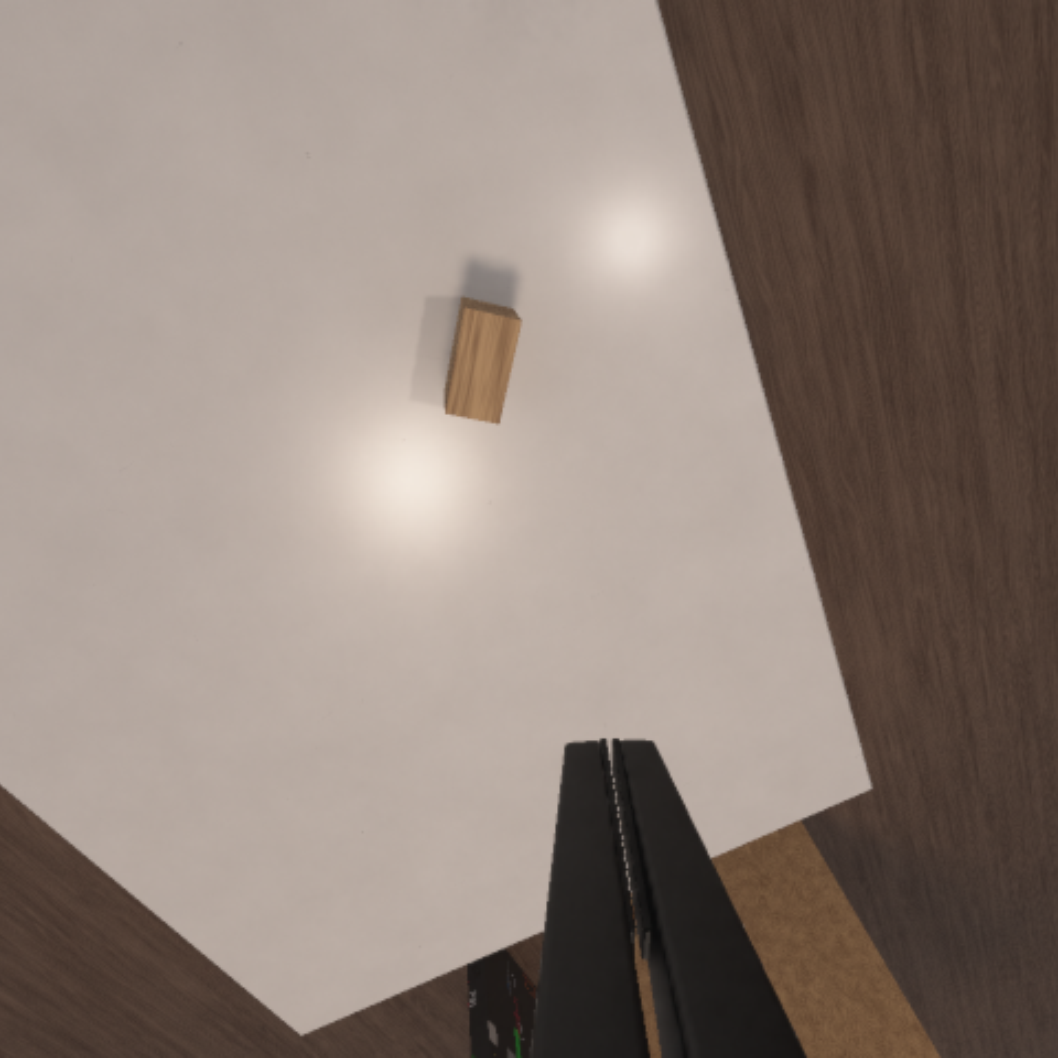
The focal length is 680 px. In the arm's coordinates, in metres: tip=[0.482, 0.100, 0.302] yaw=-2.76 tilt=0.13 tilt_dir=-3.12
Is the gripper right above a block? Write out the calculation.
Block: pixel (481, 360)
Where the gripper would land: (482, 350)
Error right in the picture: about -0.001 m
Error up in the picture: about -0.005 m
Picture right, in the arm's axes = (cos(yaw), sin(yaw)) = (cos(-2.76), sin(-2.76)) = (-0.928, -0.372)
Picture up, in the arm's axes = (-sin(yaw), cos(yaw)) = (0.372, -0.928)
Move = error right * picture right + error up * picture up = -0.001 * (-0.928, -0.372) + (-0.005) * (0.372, -0.928) = (-0.001, 0.005) m
New position = tip + move = (0.482, 0.100) + (-0.001, 0.005) = (0.481, 0.105) m
Length of the move = sqrt((-0.001)^2 + 0.005^2) = 0.005 m
Lined up (within 0.02 m)? 0.005 < 0.02, so yes
